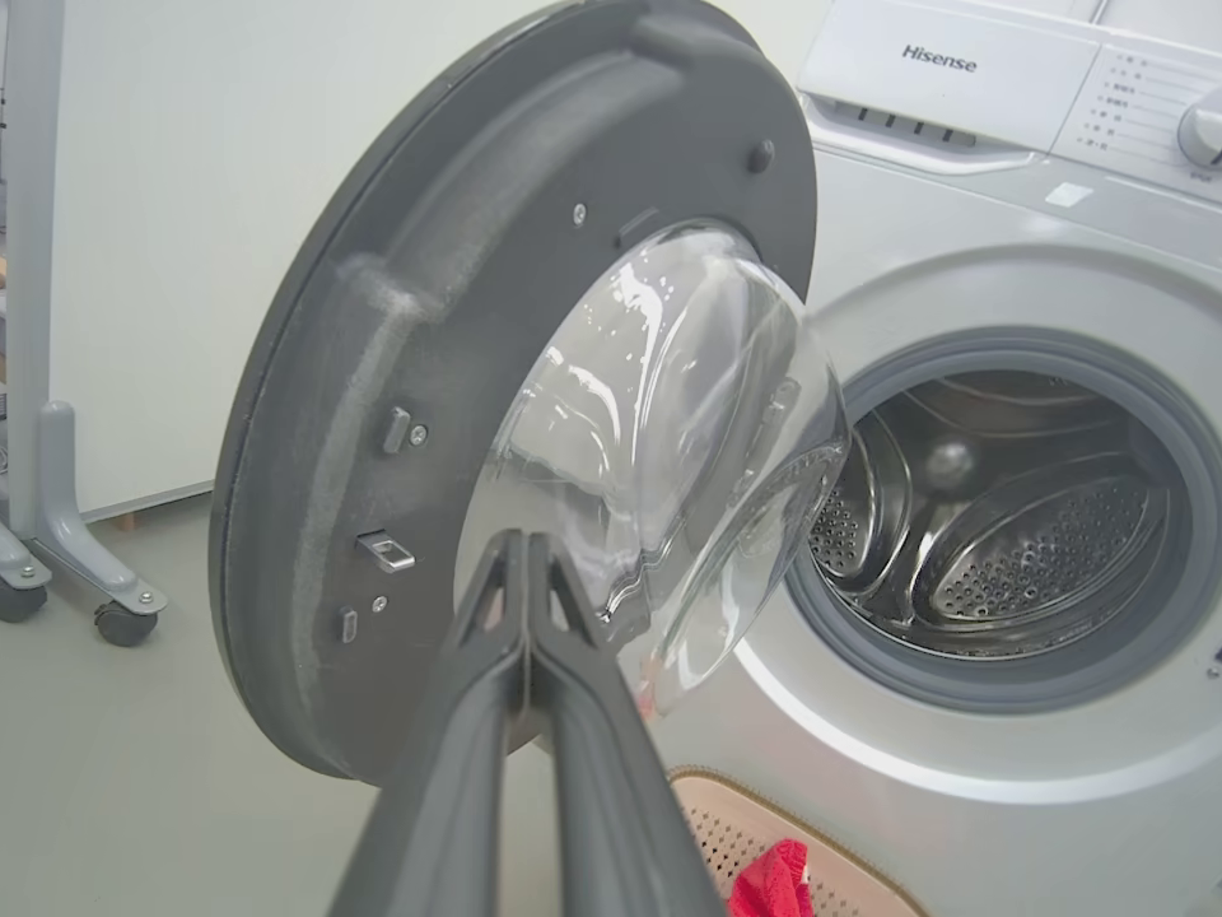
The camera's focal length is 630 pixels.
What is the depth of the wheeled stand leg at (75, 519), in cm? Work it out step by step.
Actual span ≈ 27.0 cm
Edges: (38, 442), (137, 643)
Apparent span = √((137 - 38)² + (643 - 442)²) = 224 px
Depth = focal length · actual span / apparent span = 630 · 27.0 / 224 = 75.9 cm
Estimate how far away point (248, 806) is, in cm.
59.1
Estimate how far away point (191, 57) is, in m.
0.674
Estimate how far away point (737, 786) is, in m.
0.612
